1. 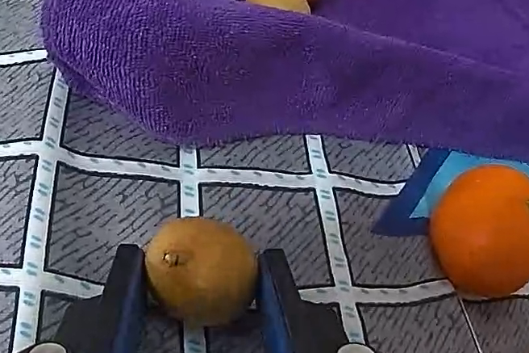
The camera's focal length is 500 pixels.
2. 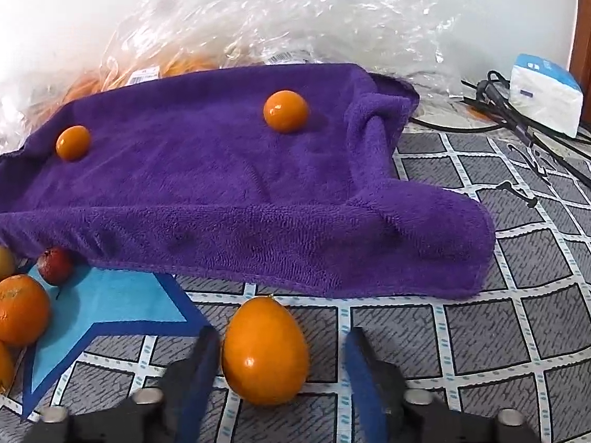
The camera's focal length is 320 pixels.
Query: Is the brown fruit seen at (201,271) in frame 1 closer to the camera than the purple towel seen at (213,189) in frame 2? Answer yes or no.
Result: Yes
